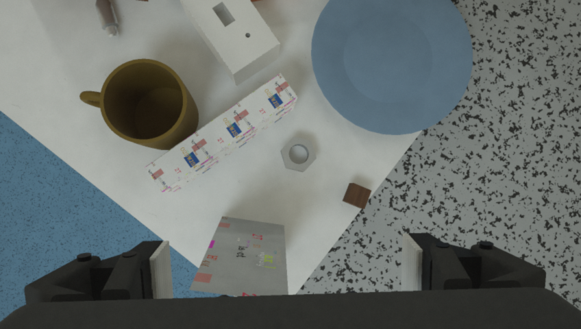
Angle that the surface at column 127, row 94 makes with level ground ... 88 deg
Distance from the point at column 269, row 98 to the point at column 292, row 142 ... 7.8cm
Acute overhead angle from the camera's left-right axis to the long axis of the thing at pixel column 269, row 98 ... 36 deg
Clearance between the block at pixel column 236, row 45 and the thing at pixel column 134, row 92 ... 5.1cm
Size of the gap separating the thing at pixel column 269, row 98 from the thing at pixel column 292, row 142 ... 2.9cm
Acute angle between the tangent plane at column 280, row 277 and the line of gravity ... 13 deg
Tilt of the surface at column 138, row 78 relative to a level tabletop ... 89 deg
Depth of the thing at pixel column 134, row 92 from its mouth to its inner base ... 9.6cm
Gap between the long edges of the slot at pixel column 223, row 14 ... 1.4cm
